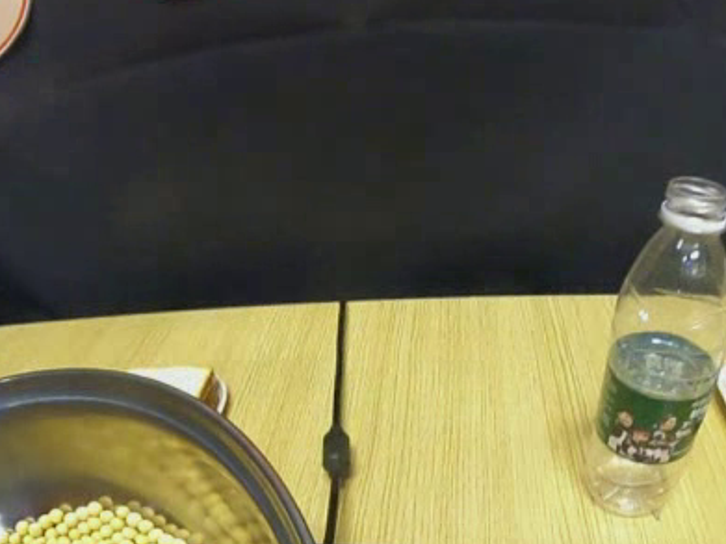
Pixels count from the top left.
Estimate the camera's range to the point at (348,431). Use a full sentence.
The camera is separated from the point at (348,431) by 37.5 centimeters.
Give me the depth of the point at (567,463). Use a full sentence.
The point at (567,463) appears at a camera distance of 32.2 centimeters.
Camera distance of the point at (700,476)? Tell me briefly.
The depth of the point at (700,476) is 29.1 centimeters.
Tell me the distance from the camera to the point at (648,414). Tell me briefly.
The depth of the point at (648,414) is 24.2 centimeters.
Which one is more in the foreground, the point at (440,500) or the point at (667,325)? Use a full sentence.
Of the two, the point at (440,500) and the point at (667,325), the one nearest the camera is the point at (667,325).
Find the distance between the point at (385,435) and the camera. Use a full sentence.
The point at (385,435) appears at a camera distance of 37.0 centimeters.
